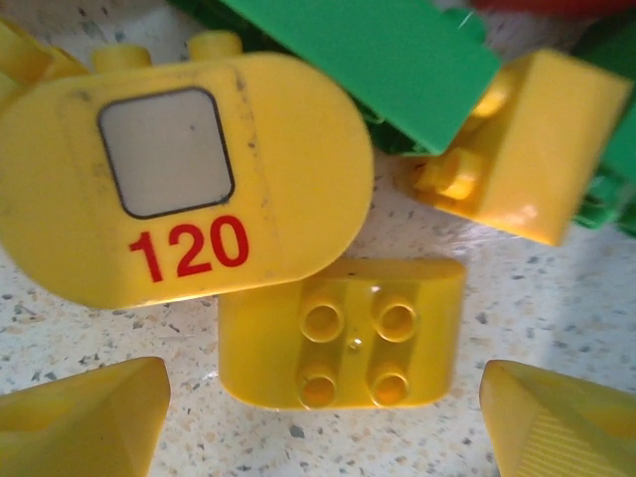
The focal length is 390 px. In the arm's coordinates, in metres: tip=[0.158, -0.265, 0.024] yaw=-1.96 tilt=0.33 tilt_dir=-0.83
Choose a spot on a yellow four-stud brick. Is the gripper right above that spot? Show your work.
Yellow four-stud brick: pixel (343, 333)
Spot straight below the gripper: (323, 380)
Gap right in the picture ≈ 0.003 m
Gap up in the picture ≈ 0.014 m
Picture right, in the arm's axes = (cos(yaw), sin(yaw)) = (cos(-1.96), sin(-1.96)) = (-0.379, -0.925)
Picture up, in the arm's axes = (-sin(yaw), cos(yaw)) = (0.925, -0.379)
Move = gap right × picture right + gap up × picture up = 0.003 × (-0.379, -0.925) + 0.014 × (0.925, -0.379) = (0.012, -0.008) m
New position = tip + move = (0.158, -0.265) + (0.012, -0.008) = (0.170, -0.273) m
Length of the move = √(0.012² + (-0.008)²) = 0.014 m
Lined up (within 0.02 m)? 0.014 < 0.02, so yes
